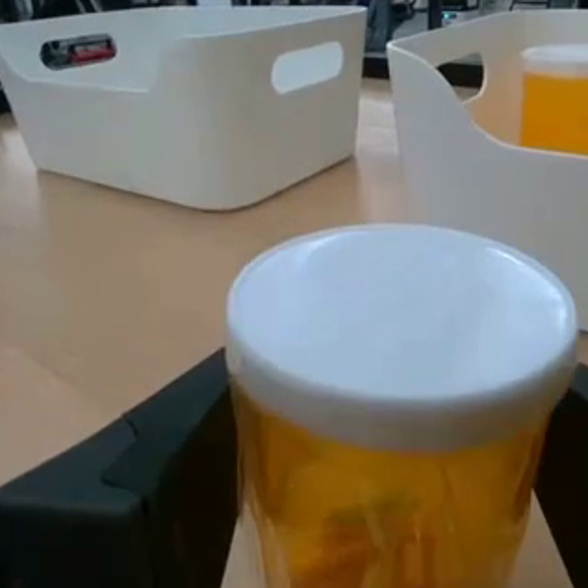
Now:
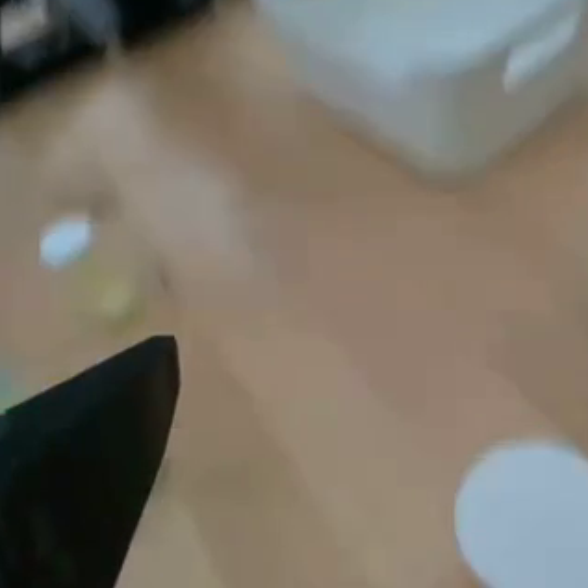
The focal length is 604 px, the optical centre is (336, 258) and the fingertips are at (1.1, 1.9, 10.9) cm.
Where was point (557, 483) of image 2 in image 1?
[402, 250]
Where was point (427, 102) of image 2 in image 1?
[187, 89]
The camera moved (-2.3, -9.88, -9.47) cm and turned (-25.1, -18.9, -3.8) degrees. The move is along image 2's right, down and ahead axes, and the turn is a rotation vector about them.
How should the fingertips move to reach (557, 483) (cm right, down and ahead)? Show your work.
In image 1: (402, 250)
Lens distortion: small
Without the rotation = (402, 250) rotated by (25.1, 18.9, 3.8) degrees = (655, -41)
Shift in y = -41 - 483 = -524 px
Pixels from centre = -41 - 258 = -299 px
Depth = (focal length * move down - pixels from centre * move ahead) / shift = (604 * (-9.88) - (-299) * (-9.47)) / (-524) = (-5967.52 - 2831.53) / (-524) = -8799.05 / (-524) = 16.8 cm
Right of the camera = (x - centre x) * depth / focal length = (557 - 336) * 16.8 / 604 = 6.1 cm
Down from the camera = (y - centre y) * depth / focal length = (483 - 258) * 16.8 / 604 = 6.3 cm
From the fingertips = (right, down, depth) - fingertips = (6.1, 6.3, 16.8) - (1.1, 1.9, 10.9) = (5.0, 4.4, 5.9) cm
Is that point where the fingertips would close? no
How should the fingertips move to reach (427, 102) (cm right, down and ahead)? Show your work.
In image 1: (187, 89)
Lens distortion: small
Without the rotation = (187, 89) rotated by (25.1, 18.9, 3.8) degrees = (405, -259)
Shift in y = -259 - 102 = -361 px
Pixels from centre = -259 - 258 = -517 px
Depth = (focal length * move down - pixels from centre * move ahead) / shift = (604 * (-9.88) - (-517) * (-9.47)) / (-361) = (-5967.52 - 4895.99) / (-361) = -10863.51 / (-361) = 30.1 cm
Right of the camera = (x - centre x) * depth / focal length = (427 - 336) * 30.1 / 604 = 4.5 cm
Down from the camera = (y - centre y) * depth / focal length = (102 - 258) * 30.1 / 604 = -7.8 cm
From the fingertips = (right, down, depth) - fingertips = (4.5, -7.8, 30.1) - (1.1, 1.9, 10.9) = (3.4, -9.7, 19.2) cm
Is that point where the fingertips would close? no
